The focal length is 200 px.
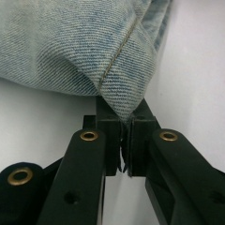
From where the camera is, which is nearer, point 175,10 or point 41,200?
point 41,200

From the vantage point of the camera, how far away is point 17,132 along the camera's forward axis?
5.02 inches

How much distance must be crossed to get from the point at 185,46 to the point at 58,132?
11.3 centimetres

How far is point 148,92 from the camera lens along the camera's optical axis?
0.138 m

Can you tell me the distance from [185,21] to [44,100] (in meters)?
0.130

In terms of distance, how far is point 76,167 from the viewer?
0.200 feet

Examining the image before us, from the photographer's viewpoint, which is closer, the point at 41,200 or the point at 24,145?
the point at 41,200

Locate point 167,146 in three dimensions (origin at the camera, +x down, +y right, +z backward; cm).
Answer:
(1.2, 1.9, -7.3)

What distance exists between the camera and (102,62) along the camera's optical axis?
87mm

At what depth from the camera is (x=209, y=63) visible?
14.8 cm

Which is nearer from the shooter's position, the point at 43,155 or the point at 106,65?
the point at 106,65

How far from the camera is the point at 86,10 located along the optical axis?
0.092m

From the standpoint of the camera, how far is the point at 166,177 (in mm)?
66

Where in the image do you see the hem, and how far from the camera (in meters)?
(121,101), 0.089 meters

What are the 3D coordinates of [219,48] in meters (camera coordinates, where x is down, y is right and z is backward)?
(-0.048, 0.080, -0.154)

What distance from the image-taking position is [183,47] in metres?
0.156

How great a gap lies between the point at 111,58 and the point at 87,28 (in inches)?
0.71
